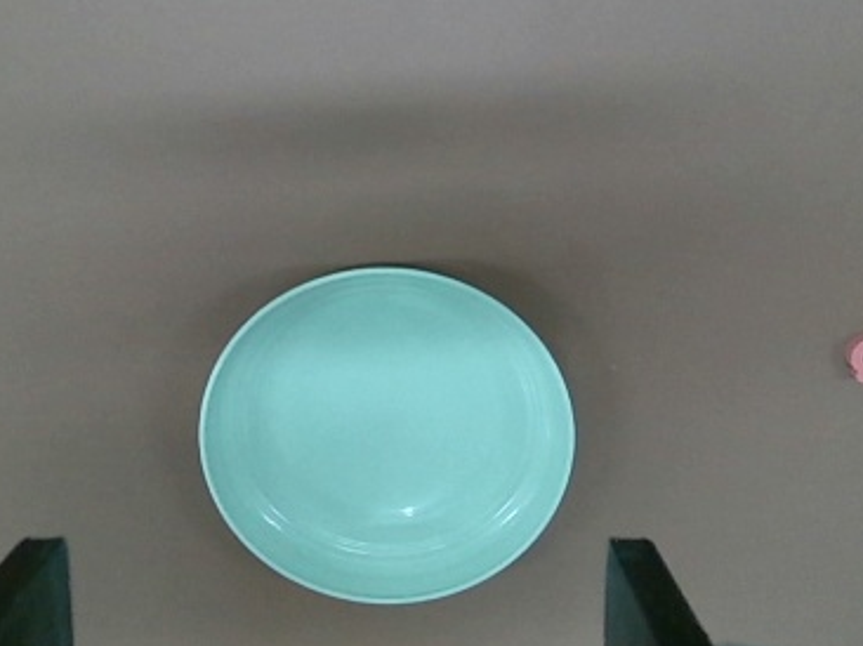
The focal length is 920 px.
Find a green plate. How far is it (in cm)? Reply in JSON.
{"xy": [385, 416], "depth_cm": 50.3}
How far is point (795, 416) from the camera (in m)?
0.505
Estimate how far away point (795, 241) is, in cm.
47.9
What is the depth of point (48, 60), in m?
0.457
